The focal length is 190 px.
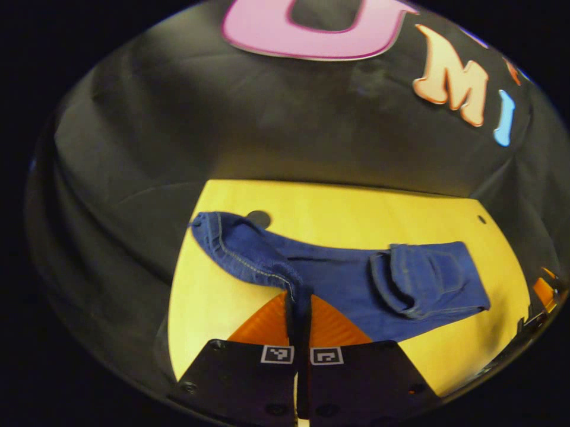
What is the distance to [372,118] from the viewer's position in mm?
287

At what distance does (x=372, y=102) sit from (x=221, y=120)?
10.59 inches

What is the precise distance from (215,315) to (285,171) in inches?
13.70

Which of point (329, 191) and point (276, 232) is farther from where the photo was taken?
point (329, 191)

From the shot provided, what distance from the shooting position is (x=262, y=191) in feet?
1.418

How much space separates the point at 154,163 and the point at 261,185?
0.884 ft

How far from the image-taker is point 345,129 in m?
0.313

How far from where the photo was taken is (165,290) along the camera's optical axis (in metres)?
0.561

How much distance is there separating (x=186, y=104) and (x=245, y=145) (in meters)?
0.151

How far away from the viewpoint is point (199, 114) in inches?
10.50

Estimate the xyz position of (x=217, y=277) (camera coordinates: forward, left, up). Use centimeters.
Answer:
(26.7, 10.6, -11.1)

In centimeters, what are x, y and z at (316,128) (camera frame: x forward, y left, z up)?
(31.4, -5.5, 17.7)

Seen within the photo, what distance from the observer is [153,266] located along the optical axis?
21.30 inches

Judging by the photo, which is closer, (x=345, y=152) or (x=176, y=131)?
(x=176, y=131)

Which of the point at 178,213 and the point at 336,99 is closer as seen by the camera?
the point at 336,99

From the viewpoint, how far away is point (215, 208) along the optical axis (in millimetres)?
383

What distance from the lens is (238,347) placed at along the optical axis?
0.224ft
